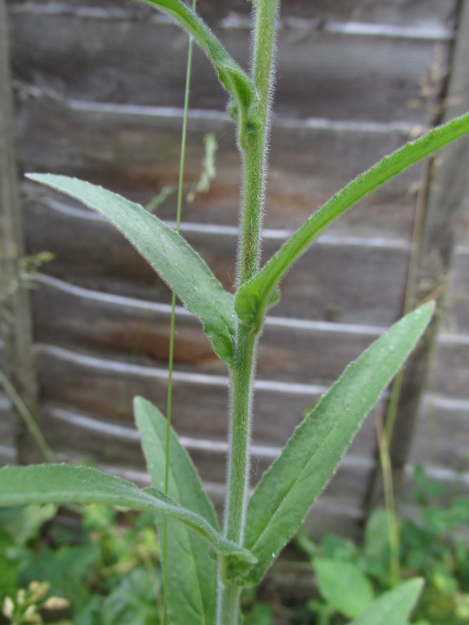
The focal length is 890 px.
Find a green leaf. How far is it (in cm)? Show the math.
Location: (324, 442)
Opposite edges: (247, 579), (430, 302)
Size in pixels = sqrt((430 - 247)**2 + (579 - 302)**2) = 332 px
Actual size ~ 10.0 cm
Depth = focal length * actual size / size in pixels = 890 * 10.0 / 332 = 26.8 cm
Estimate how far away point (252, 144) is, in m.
0.239
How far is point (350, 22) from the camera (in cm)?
39.3
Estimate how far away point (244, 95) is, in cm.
23.5
